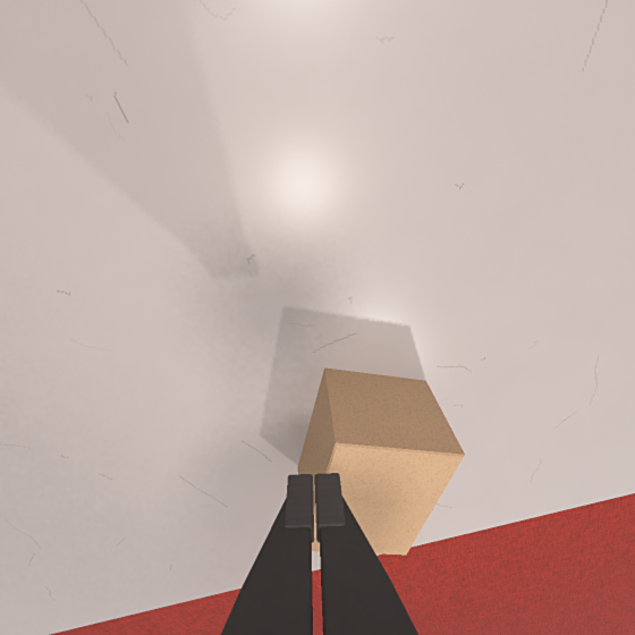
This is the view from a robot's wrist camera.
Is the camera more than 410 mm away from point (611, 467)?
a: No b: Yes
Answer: a
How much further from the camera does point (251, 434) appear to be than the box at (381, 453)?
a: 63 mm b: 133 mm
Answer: a
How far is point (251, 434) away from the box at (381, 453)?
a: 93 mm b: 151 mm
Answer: a
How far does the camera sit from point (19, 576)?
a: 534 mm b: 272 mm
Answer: b
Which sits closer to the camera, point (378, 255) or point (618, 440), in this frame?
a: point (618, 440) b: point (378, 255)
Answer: b
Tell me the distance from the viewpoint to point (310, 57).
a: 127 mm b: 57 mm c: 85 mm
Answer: a
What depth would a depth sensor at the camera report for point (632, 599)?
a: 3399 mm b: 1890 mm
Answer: b
